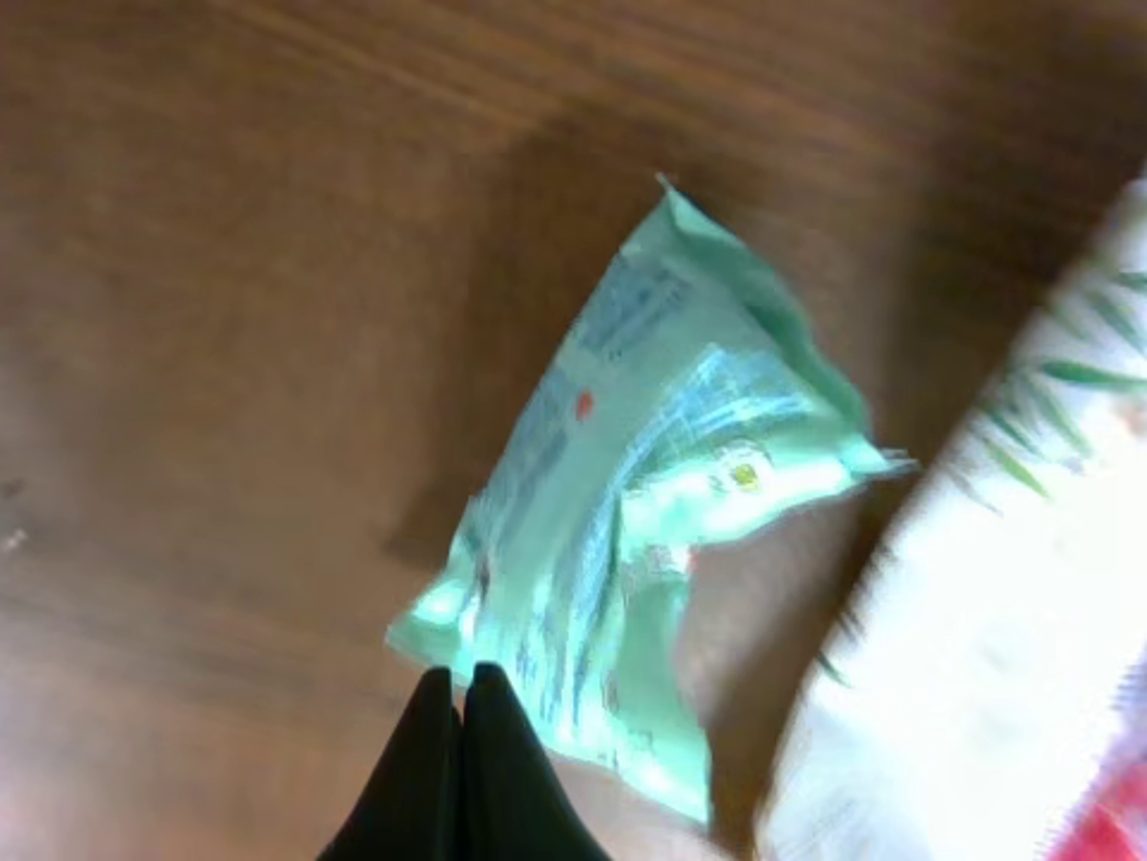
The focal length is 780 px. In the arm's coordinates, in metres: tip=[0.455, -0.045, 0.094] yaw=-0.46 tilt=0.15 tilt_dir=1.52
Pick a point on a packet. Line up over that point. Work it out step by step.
Packet: at (976, 680)
Where the gripper would land: (492, 443)
Offset right in the image ≈ 0.103 m
Offset up in the image ≈ -0.036 m
Image right, in the arm's axes = (cos(yaw), sin(yaw)) = (cos(-0.46), sin(-0.46)) = (0.896, -0.444)
Image up, in the arm's axes = (-sin(yaw), cos(yaw)) = (0.444, 0.896)
Move = offset right × image right + offset up × image up = 0.103 × (0.896, -0.444) + (-0.036) × (0.444, 0.896) = (0.076, -0.078) m
Goal = tip + move = (0.455, -0.045) + (0.076, -0.078) = (0.531, -0.123) m
Distance to move = √(0.076² + (-0.078)²) = 0.109 m
Lined up before the move (within 0.02 m)? 0.109 ≥ 0.02, so no
